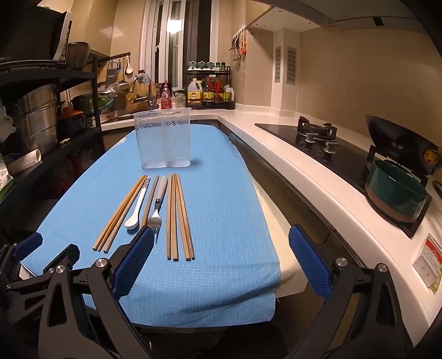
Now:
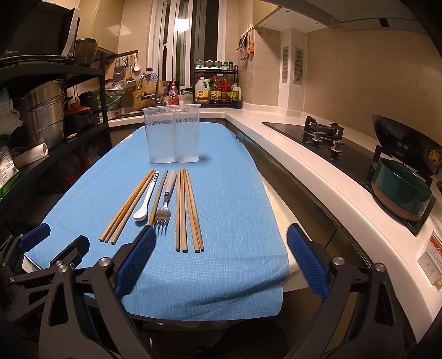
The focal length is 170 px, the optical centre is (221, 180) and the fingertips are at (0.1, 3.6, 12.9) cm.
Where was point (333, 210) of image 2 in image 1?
[325, 214]
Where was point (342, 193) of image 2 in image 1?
[334, 197]
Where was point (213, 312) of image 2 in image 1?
[206, 319]
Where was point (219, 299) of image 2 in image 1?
[211, 307]
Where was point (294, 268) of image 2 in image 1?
[286, 274]
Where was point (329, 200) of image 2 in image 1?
[322, 204]
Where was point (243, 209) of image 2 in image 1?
[234, 215]
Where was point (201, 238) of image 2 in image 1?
[191, 246]
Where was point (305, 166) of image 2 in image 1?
[296, 169]
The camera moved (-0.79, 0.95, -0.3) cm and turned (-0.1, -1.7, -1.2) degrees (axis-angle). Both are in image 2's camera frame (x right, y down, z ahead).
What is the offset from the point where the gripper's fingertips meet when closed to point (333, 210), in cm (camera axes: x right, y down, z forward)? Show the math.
In image 1: (325, 214)
Lens distortion: too large to triangulate
Depth ≈ 24.1 cm
Right of the camera ≈ 19.2 cm
Down from the camera ≈ 5.1 cm
Offset = (right, down, depth) − fingertips = (19.2, 5.1, 24.1) − (0.1, 3.6, 12.9) = (19.1, 1.5, 11.2) cm
Between the fingers? no
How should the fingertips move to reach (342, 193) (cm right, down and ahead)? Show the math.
In image 1: (334, 197)
Lens distortion: too large to triangulate
Depth ≈ 23.0 cm
Right of the camera ≈ 20.2 cm
Down from the camera ≈ 2.1 cm
Offset = (right, down, depth) − fingertips = (20.2, 2.1, 23.0) − (0.1, 3.6, 12.9) = (20.1, -1.5, 10.1) cm
Between the fingers? no
